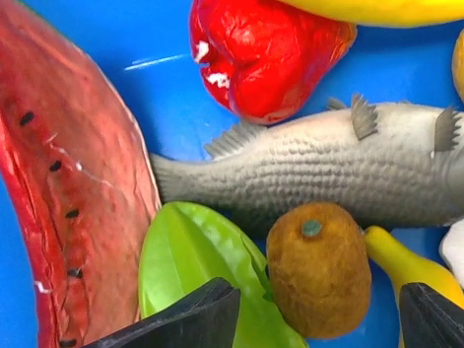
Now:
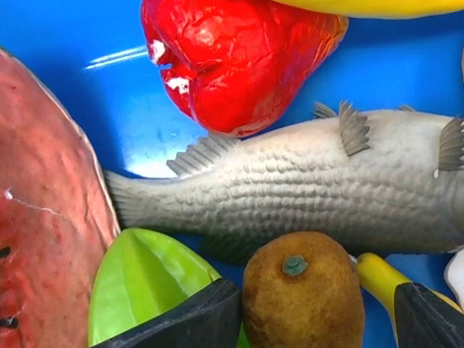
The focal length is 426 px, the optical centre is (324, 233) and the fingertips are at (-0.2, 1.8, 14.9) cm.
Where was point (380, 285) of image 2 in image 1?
[385, 253]
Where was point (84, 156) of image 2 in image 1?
[135, 139]
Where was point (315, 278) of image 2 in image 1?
[329, 236]
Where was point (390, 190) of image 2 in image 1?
[394, 169]
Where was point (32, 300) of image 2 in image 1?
[93, 256]
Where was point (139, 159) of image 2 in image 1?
[177, 145]
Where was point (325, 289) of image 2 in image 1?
[339, 245]
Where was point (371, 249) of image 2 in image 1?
[378, 223]
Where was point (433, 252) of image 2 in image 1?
[431, 226]
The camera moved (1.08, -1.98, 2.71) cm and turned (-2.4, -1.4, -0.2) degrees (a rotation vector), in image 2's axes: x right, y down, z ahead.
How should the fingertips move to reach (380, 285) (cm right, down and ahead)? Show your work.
In image 1: (385, 253)
Lens distortion: small
With the camera's turn undone = (385, 253) rotated by (2.4, 1.4, 0.2) degrees = (396, 235)
Disparity in y = 235 - 285 = -50 px
Pixels from centre = 235 - 233 = 2 px
Depth = (focal length * move down - pixels from centre * move ahead) / disparity = (426 * (-1.98) - 2 * 2.71) / (-50) = (-843.48 - 5.42) / (-50) = -848.9 / (-50) = 17.0 cm
Right of the camera = (x - centre x) * depth / focal length = (380 - 324) * 17.0 / 426 = 2.2 cm
Down from the camera = (y - centre y) * depth / focal length = (285 - 233) * 17.0 / 426 = 2.1 cm
Offset = (right, down, depth) - fingertips = (2.2, 2.1, 17.0) - (-0.2, 1.8, 14.9) = (2.4, 0.3, 2.1) cm
Between the fingers? maybe
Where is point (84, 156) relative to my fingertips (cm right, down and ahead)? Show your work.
In image 1: (135, 139)
Lens distortion: small
With the camera's turn undone = (135, 139) rotated by (2.4, 1.4, 0.2) degrees = (146, 121)
Disparity in x = 146 - 84 = 62 px
Pixels from centre = 146 - 324 = -178 px
Depth = (focal length * move right - pixels from centre * move ahead) / disparity = (426 * 1.08 - (-178) * 2.71) / 62 = (460.08 - (-482.38)) / 62 = 942.46 / 62 = 15.2 cm
Right of the camera = (x - centre x) * depth / focal length = (84 - 324) * 15.2 / 426 = -8.6 cm
Down from the camera = (y - centre y) * depth / focal length = (156 - 233) * 15.2 / 426 = -2.7 cm
Offset = (right, down, depth) - fingertips = (-8.6, -2.7, 15.2) - (-0.2, 1.8, 14.9) = (-8.4, -4.5, 0.3) cm
Between the fingers? no
